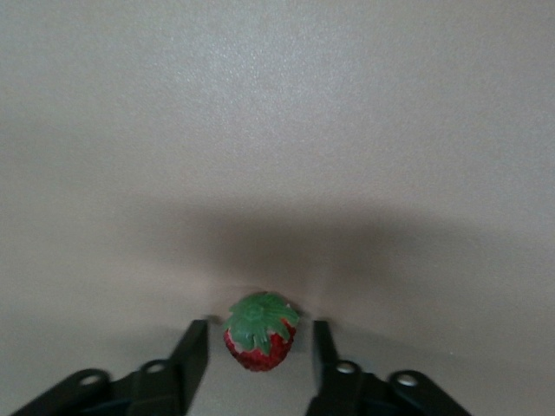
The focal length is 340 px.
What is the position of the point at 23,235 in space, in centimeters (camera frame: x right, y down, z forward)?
(-12.1, 1.1, 15.7)

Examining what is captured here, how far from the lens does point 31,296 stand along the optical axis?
162mm

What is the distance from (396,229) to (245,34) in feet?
0.340

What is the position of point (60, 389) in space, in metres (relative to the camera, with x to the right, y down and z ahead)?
(-0.067, 0.054, 0.101)

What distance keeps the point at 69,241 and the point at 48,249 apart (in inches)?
0.45

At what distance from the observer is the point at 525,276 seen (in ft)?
0.479

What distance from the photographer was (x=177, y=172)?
14.8 centimetres

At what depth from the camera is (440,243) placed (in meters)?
0.146

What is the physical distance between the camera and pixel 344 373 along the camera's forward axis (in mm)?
112

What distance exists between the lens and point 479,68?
13.3cm

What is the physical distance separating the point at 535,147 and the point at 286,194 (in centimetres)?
10.4

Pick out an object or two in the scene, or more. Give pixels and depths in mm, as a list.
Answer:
- mid berry (260, 340): 137 mm

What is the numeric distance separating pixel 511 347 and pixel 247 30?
18.1cm

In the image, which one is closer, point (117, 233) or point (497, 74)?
point (497, 74)

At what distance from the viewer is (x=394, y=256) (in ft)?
0.486

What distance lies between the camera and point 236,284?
0.155 metres
